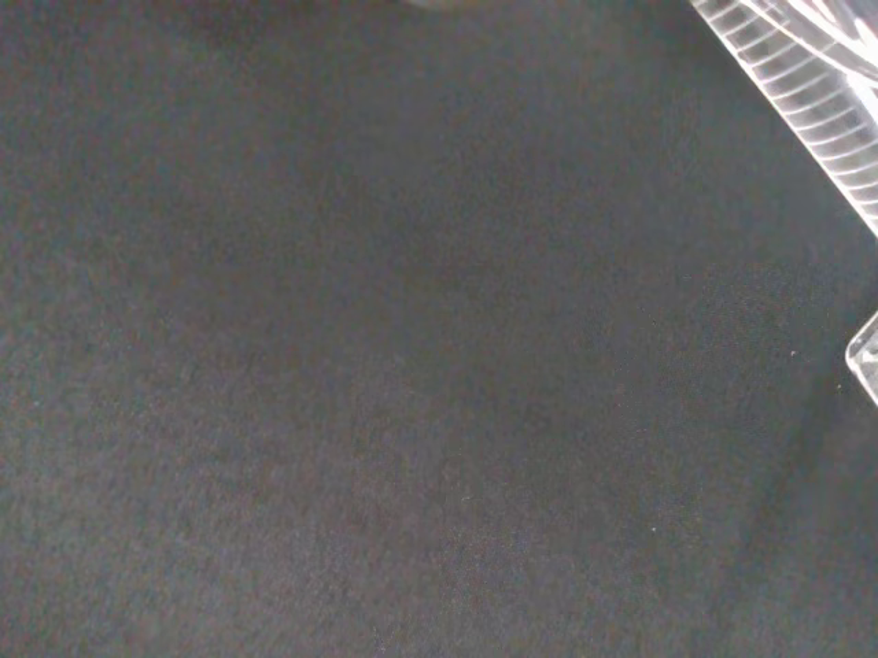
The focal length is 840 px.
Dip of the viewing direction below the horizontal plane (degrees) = 88
